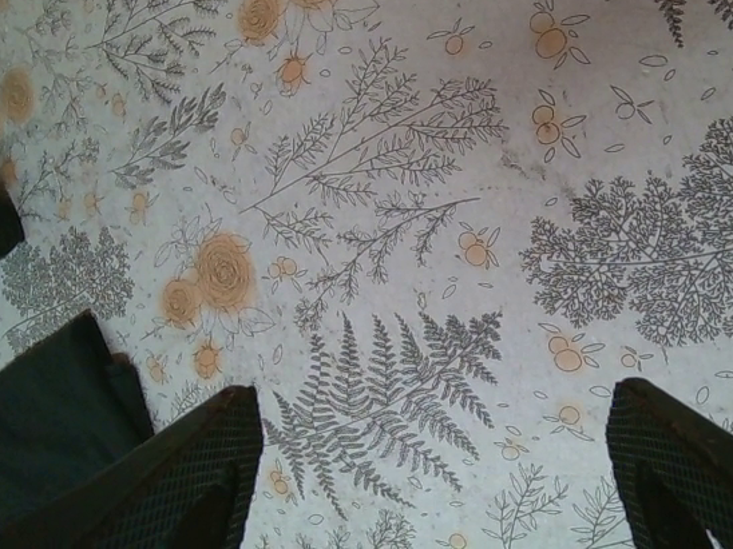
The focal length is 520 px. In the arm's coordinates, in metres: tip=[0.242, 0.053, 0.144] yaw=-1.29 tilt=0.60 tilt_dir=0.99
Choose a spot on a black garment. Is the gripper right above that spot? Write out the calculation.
Black garment: pixel (55, 422)
Spot straight below the gripper: (563, 298)
Gap right in the picture ≈ -0.326 m
Gap up in the picture ≈ -0.098 m
Picture right, in the arm's axes = (cos(yaw), sin(yaw)) = (cos(-1.29), sin(-1.29)) = (0.277, -0.961)
Picture up, in the arm's axes = (-sin(yaw), cos(yaw)) = (0.961, 0.277)
Move = gap right × picture right + gap up × picture up = -0.326 × (0.277, -0.961) + (-0.098) × (0.961, 0.277) = (-0.184, 0.286) m
Goal = tip + move = (0.242, 0.053) + (-0.184, 0.286) = (0.058, 0.339) m
Distance to move = √((-0.184)² + 0.286²) = 0.340 m
Lined up (within 0.02 m)? 0.340 ≥ 0.02, so no
